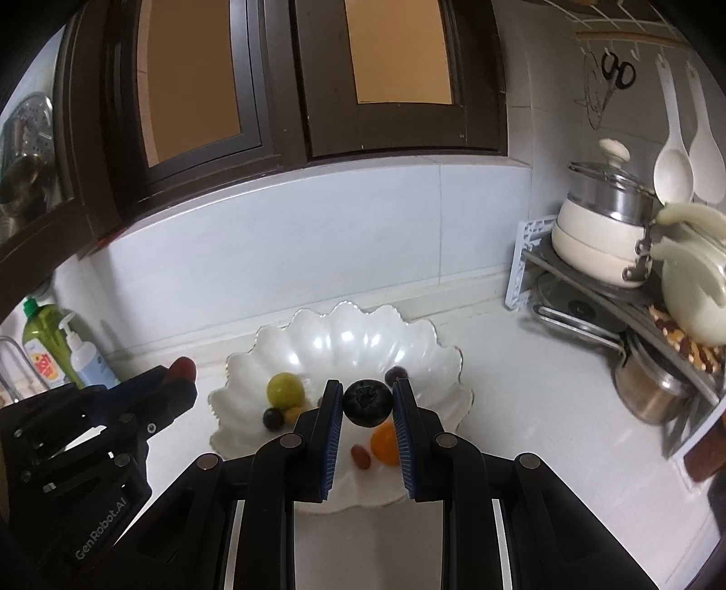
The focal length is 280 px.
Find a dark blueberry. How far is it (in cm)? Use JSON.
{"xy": [366, 400], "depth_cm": 11.1}
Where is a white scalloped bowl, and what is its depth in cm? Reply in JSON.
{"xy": [349, 345], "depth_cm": 38.5}
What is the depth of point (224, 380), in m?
0.38
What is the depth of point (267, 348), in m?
0.36
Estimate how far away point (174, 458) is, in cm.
26.6
